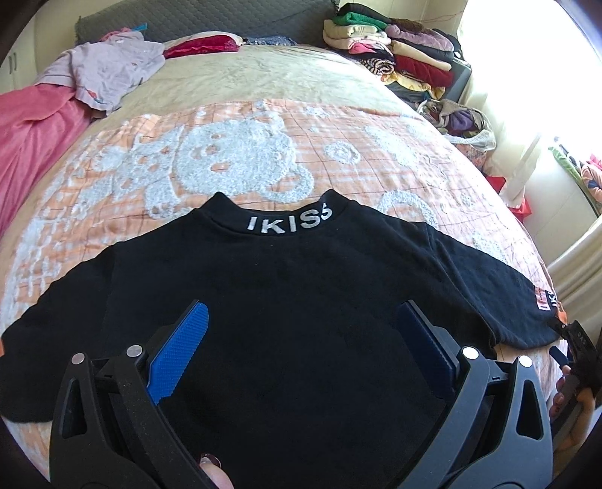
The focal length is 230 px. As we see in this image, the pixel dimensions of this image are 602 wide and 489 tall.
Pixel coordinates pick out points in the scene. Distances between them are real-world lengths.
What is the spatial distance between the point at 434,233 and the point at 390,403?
0.207 meters

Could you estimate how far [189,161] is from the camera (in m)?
0.297

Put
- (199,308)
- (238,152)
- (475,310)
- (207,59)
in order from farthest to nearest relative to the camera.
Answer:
(207,59)
(238,152)
(475,310)
(199,308)

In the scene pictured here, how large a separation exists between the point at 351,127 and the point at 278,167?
22.4cm

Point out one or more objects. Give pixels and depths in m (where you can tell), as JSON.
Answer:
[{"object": "lilac garment", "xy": [109, 68]}, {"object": "small black sweatshirt", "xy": [294, 286], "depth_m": 0.198}]

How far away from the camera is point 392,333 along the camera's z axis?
0.186m

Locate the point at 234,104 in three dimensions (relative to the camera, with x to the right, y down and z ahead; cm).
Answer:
(-14.5, -29.6, 42.9)

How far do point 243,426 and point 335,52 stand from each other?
1856 mm

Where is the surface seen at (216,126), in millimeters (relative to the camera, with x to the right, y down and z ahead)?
(-152, -204, 362)

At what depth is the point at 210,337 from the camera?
0.162 m

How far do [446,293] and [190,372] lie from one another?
0.249 meters

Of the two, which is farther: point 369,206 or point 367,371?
point 369,206

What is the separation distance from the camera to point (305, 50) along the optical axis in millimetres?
1029

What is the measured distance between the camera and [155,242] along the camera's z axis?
0.196 m

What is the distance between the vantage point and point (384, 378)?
0.161 metres

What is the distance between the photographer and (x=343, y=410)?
14.2 cm

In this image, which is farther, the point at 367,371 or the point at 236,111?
the point at 236,111

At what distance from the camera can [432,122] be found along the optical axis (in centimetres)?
110.9
